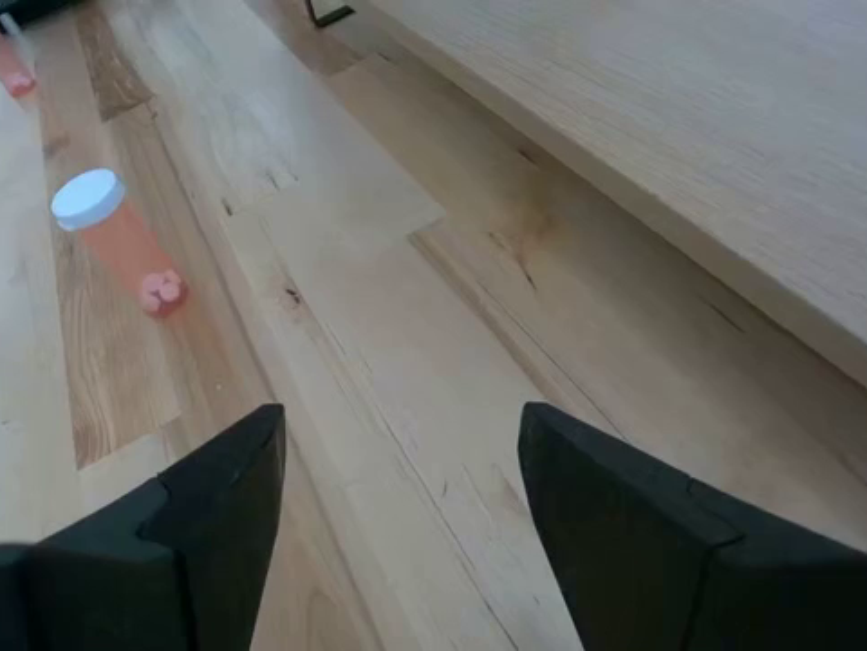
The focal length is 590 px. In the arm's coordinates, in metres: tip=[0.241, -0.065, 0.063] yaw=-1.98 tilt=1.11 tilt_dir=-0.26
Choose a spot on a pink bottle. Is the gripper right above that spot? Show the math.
Pink bottle: at (94, 210)
Spot straight below the gripper: (466, 562)
Offset right in the image ~ -0.112 m
Offset up in the image ~ 0.116 m
Image right, in the arm's axes = (cos(yaw), sin(yaw)) = (cos(-1.98), sin(-1.98)) = (-0.398, -0.917)
Image up, in the arm's axes = (-sin(yaw), cos(yaw)) = (0.917, -0.398)
Move = offset right * image right + offset up * image up = -0.112 * (-0.398, -0.917) + 0.116 * (0.917, -0.398) = (0.151, 0.057) m
Goal = tip + move = (0.241, -0.065) + (0.151, 0.057) = (0.392, -0.008) m
Distance to move = sqrt(0.151**2 + 0.057**2) = 0.161 m
Lined up (within 0.02 m)? 0.161 >= 0.02, so no
